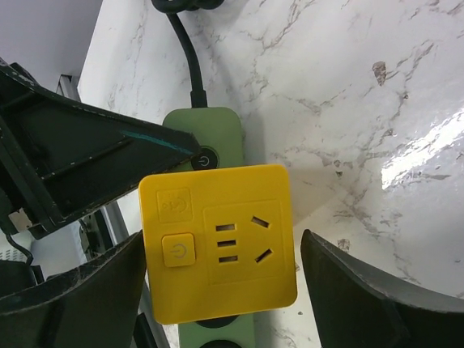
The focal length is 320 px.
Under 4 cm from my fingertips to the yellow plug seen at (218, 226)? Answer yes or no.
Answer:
yes
